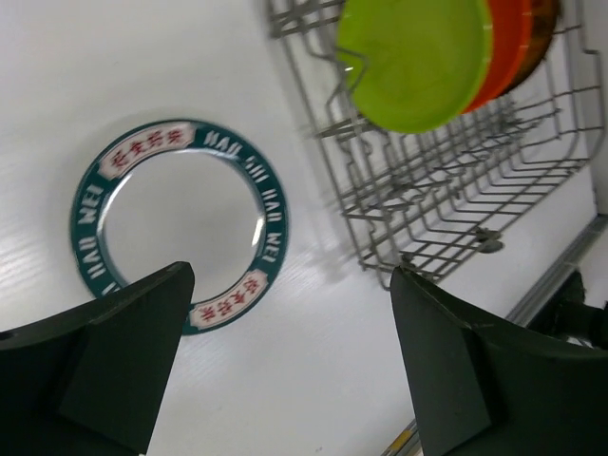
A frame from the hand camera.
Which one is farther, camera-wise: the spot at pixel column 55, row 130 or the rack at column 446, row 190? The rack at column 446, row 190
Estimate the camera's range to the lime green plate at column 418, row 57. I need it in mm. 336mm
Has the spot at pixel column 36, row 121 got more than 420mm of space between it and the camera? No
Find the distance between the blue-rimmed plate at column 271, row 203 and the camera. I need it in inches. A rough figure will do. 14in
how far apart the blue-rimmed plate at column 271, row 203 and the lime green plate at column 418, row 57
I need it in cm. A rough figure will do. 19cm
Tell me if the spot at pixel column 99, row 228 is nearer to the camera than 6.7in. No
